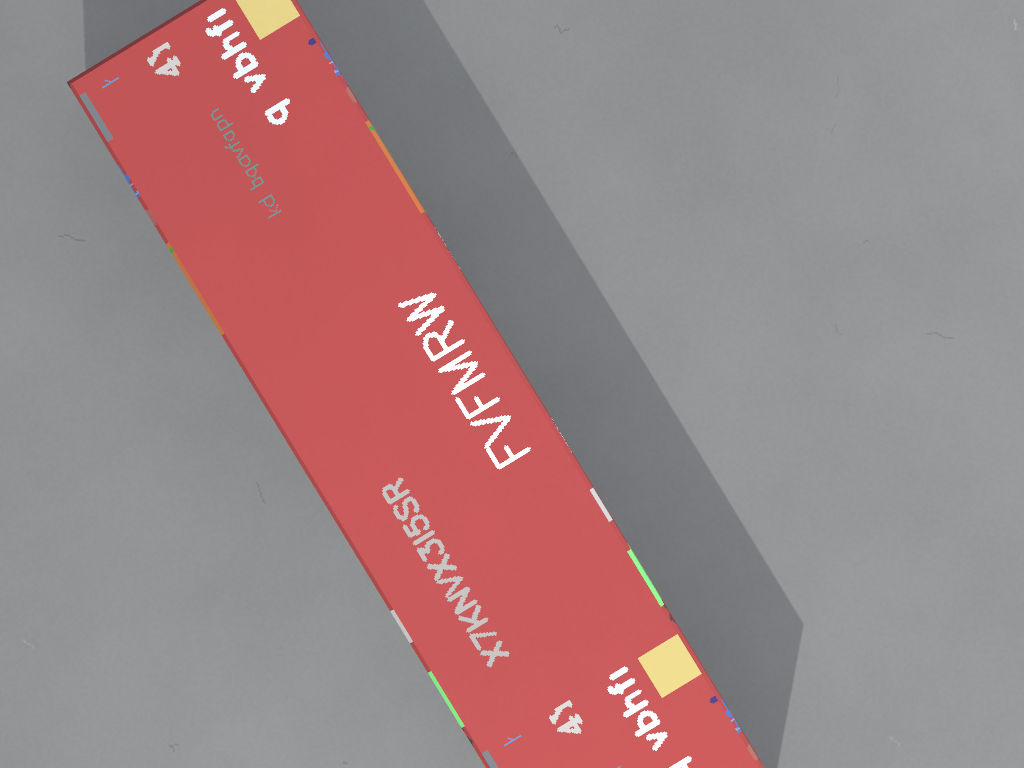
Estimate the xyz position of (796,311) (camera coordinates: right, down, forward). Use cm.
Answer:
(5.9, -1.5, 81.2)

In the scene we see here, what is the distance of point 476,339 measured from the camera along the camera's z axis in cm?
77.6

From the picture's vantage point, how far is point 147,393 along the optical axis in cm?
81.3

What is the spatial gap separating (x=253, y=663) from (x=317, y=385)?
2.76 inches

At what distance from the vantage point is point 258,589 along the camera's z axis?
2.668 ft

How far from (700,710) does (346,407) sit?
0.092 m

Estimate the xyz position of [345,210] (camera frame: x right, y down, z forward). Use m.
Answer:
(-0.033, -0.034, 0.776)

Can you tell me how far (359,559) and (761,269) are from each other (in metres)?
0.106

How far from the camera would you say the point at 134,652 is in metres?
0.813

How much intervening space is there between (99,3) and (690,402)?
147 mm

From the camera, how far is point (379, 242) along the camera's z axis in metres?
0.776

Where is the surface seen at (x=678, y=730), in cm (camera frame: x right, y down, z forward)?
(3.3, 6.8, 77.7)

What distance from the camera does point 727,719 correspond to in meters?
0.777

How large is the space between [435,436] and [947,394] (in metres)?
0.111

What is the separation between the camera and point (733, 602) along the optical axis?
81.3cm

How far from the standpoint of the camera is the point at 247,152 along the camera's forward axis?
77.5 centimetres

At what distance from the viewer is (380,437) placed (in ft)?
2.547

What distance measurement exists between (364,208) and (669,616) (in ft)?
0.329
